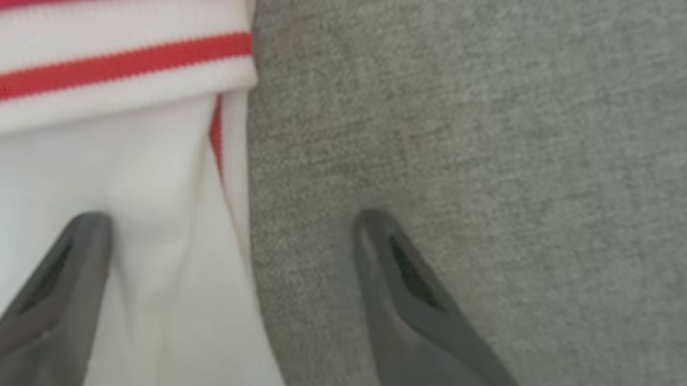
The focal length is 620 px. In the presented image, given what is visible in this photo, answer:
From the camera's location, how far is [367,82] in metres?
0.108

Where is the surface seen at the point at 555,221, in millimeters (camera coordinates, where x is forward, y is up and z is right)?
(112, -5, 36)

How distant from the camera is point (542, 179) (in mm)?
111

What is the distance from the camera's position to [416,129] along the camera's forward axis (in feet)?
0.361

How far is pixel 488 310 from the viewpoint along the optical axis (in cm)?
11.3

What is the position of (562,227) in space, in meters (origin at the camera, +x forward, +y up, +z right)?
(0.112, -0.006, 0.037)

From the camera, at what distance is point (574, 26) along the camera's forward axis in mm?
107

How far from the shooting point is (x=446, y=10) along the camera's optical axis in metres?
0.107

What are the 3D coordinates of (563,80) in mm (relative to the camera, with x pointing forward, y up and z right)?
(109, 19, 37)

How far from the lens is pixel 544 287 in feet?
0.373

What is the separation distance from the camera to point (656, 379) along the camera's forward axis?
4.50 inches

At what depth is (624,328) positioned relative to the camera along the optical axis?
114 mm

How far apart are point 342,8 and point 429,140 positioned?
28mm
